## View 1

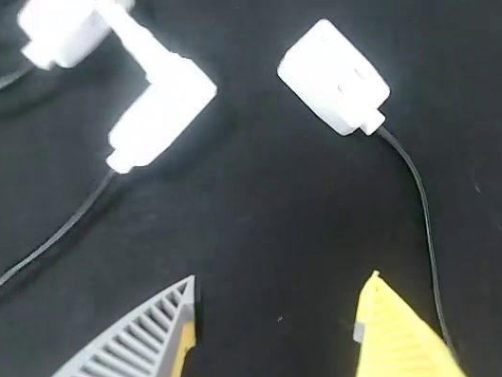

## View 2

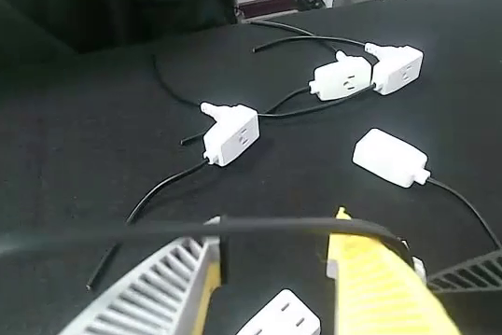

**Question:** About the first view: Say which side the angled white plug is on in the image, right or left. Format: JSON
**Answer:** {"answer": "left"}

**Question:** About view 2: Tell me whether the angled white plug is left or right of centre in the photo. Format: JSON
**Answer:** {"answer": "right"}

